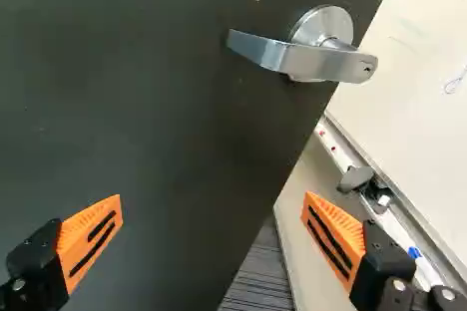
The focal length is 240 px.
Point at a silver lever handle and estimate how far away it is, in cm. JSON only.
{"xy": [320, 54], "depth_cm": 17.8}
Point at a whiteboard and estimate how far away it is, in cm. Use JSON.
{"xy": [433, 119], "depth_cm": 51.1}
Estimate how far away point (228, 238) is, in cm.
41.4
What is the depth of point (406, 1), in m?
0.64
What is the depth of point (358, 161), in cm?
68.2
